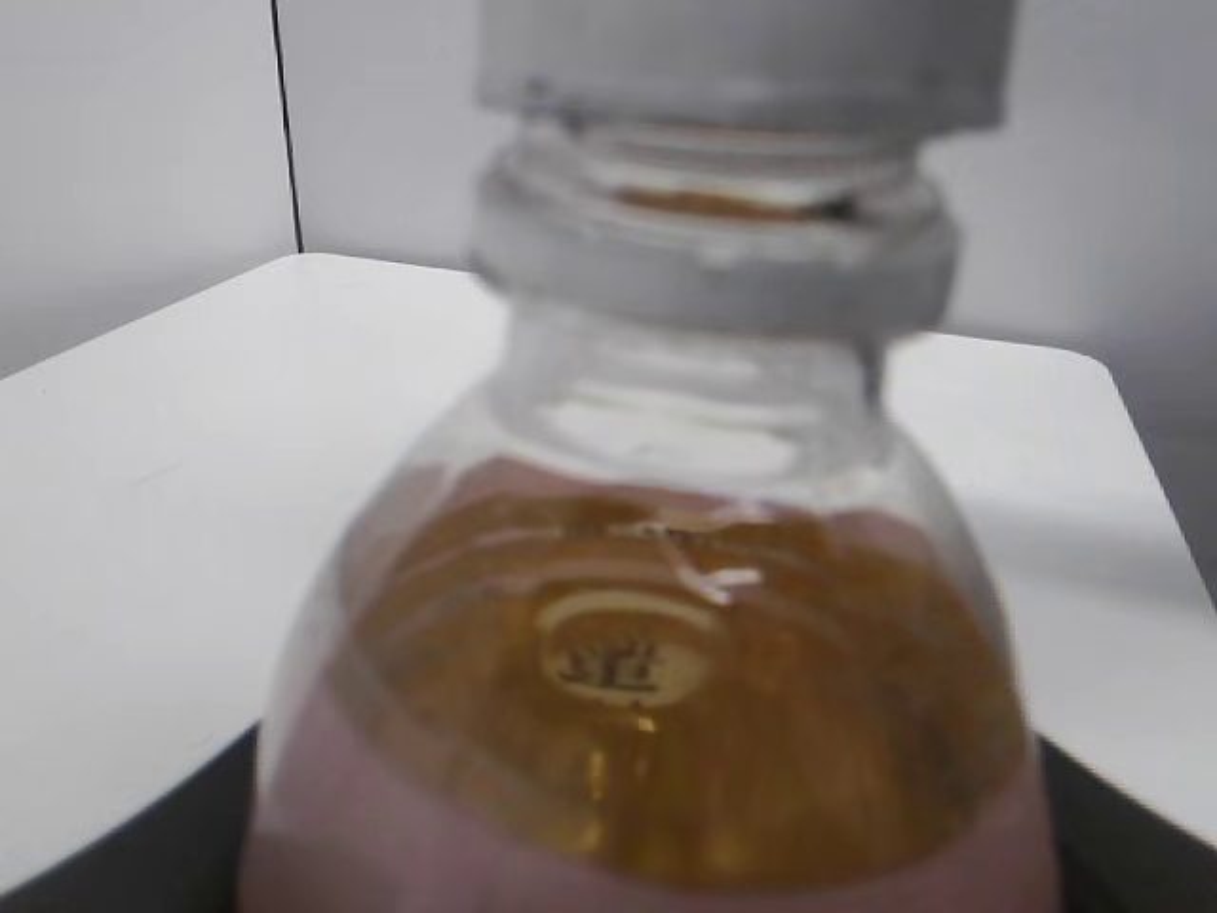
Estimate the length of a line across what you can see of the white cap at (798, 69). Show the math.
Actual size ~ 33.1 cm
Endpoints: (478, 69), (1006, 69)
Size in pixels = 1006 - 478 = 528 px
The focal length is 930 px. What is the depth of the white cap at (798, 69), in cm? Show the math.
Distance from the camera = focal length * actual size / size in pixels = 930 * 33.1 / 528 = 58.3 cm
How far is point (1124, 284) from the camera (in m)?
0.58
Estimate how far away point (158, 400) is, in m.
0.48
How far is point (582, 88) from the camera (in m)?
0.61
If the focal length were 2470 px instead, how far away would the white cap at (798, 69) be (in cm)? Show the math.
Distance from the camera = focal length * actual size / size in pixels = 2470 * 33.1 / 528 = 154.8 cm
